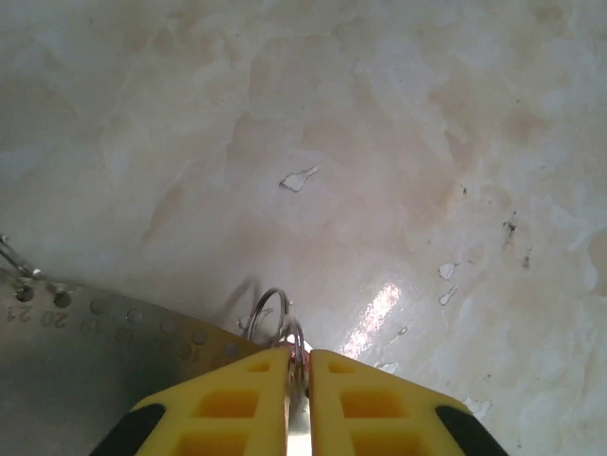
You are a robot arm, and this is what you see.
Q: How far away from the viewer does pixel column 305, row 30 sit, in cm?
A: 15 cm
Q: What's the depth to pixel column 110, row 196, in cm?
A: 12 cm
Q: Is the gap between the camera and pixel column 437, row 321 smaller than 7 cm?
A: no
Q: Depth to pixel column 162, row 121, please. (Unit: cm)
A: 13 cm
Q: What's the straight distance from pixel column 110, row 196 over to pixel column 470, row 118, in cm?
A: 15 cm
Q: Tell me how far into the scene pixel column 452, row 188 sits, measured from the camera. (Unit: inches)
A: 6 in
